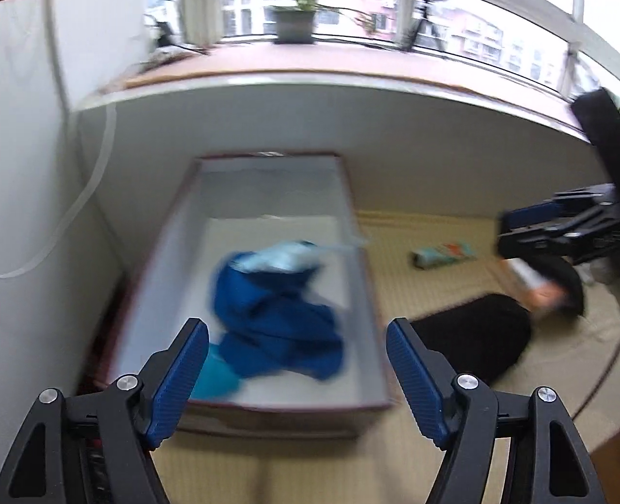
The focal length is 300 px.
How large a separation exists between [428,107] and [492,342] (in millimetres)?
276

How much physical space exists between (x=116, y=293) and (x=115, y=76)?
0.40 metres

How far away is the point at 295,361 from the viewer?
0.814 feet

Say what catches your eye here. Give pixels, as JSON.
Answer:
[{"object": "box", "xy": [364, 294]}]

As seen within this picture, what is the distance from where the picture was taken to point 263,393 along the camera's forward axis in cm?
24.0

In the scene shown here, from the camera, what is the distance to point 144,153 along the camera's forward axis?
34.2cm

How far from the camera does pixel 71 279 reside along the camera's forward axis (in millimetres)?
332

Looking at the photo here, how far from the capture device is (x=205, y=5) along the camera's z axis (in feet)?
2.25

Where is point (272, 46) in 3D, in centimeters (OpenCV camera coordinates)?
(-9.2, -53.8, 64.7)

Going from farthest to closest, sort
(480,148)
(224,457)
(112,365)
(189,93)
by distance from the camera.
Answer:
(480,148) > (189,93) > (224,457) > (112,365)

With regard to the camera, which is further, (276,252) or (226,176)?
(226,176)

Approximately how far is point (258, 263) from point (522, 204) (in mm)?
442

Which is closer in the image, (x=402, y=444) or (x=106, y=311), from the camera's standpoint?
(x=402, y=444)

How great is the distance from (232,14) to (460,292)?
3.490 ft

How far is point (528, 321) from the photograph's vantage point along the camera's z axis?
0.26m

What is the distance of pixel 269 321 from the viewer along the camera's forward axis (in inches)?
9.69

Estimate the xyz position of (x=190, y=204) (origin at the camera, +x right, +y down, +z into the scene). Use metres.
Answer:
(-0.135, -0.053, 0.317)

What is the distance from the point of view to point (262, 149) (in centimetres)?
35.3
